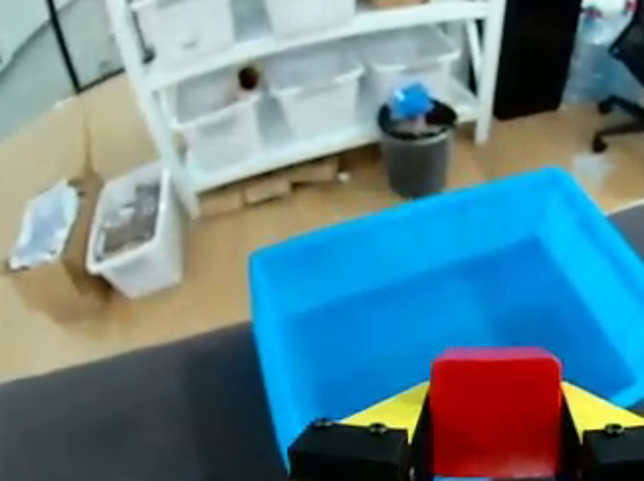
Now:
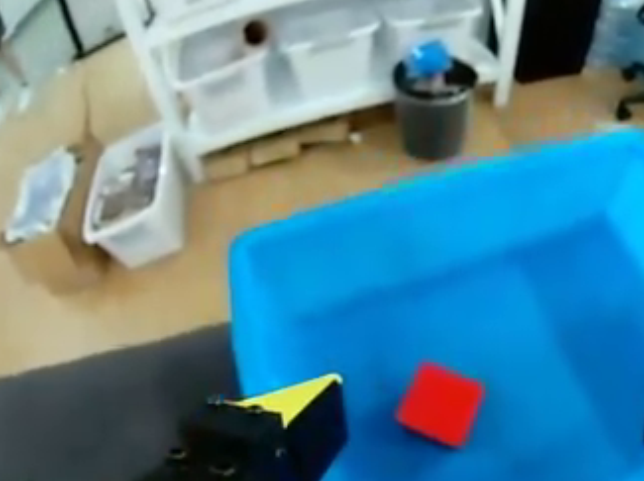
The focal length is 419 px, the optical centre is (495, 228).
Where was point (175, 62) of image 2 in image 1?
[173, 104]
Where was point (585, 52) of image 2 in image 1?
[561, 88]
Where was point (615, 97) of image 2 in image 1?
[590, 131]
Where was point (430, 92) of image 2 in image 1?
[413, 132]
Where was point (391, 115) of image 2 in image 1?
[376, 155]
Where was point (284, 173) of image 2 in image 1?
[276, 210]
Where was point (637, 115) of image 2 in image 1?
[612, 146]
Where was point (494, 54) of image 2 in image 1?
[473, 94]
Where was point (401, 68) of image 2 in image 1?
[385, 110]
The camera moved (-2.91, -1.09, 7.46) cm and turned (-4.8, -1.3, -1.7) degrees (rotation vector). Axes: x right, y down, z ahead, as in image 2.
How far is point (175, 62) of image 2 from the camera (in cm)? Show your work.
Match in image 1: (173, 104)
Lens distortion: too large to triangulate
Estimated depth ≈ 93.1 cm
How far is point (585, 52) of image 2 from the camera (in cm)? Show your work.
Match in image 1: (561, 88)
Lens distortion: too large to triangulate
Estimated depth ≈ 158.5 cm
